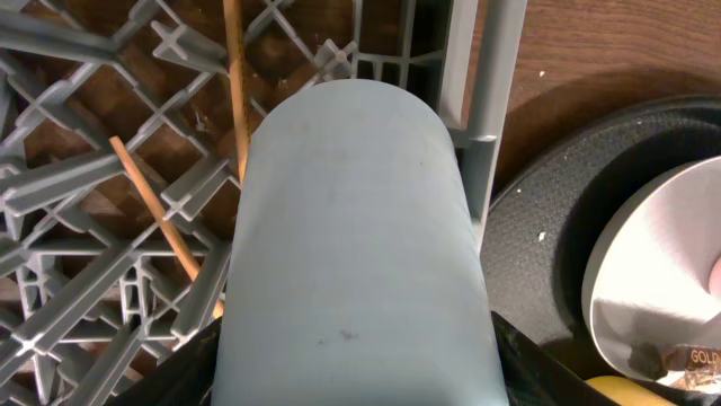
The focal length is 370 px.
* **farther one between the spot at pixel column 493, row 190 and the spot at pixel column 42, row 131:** The spot at pixel column 493, row 190.
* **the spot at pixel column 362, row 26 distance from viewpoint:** 194 millimetres.
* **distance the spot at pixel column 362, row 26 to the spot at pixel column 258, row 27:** 54 millimetres.
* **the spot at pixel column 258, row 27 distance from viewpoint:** 183 millimetres.
